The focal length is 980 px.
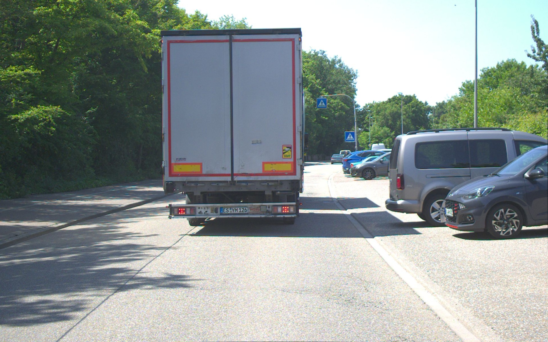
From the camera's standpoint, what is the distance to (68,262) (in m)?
13.9

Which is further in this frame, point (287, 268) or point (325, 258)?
point (325, 258)

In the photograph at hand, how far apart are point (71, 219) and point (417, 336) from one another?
16020 millimetres

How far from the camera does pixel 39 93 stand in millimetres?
38125

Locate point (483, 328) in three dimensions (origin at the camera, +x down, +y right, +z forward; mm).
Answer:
(1403, 1853, 8590)

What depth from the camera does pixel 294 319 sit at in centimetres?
891

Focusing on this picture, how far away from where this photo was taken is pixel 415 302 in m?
10.1

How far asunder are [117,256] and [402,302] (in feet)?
19.1

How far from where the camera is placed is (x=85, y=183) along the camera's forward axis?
40253 mm

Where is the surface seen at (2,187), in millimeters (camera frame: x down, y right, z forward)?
(670, -8855, 32116)

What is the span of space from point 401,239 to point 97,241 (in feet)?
17.6

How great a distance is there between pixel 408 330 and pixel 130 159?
47.5m

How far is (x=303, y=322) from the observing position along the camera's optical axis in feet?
28.7

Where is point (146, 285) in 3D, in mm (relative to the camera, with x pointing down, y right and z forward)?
(1325, -1416, 10989)

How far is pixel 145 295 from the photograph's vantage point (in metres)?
10.2

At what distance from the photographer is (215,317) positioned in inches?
353

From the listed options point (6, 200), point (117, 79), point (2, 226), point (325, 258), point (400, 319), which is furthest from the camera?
point (117, 79)

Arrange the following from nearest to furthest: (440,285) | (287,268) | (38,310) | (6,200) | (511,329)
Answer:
(511,329) → (38,310) → (440,285) → (287,268) → (6,200)

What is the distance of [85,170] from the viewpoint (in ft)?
142

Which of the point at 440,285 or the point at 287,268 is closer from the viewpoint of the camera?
the point at 440,285

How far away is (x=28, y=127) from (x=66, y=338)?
85.2 ft

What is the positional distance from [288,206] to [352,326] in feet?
30.1

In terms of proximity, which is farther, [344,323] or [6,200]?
[6,200]
